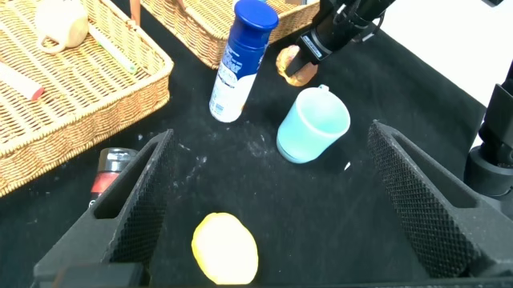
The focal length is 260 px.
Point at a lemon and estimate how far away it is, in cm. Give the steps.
Position in the image: (226, 248)
Edge pixels: (191, 248), (256, 248)
Span in the image = 256 - 191 = 65 px
Actual span ≈ 6.6 cm
Distance = focal length * actual span / span in the image = 260 * 6.6 / 65 = 26.4 cm
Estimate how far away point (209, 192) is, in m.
0.335
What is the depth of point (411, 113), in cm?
55.3
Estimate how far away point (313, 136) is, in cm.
33.4
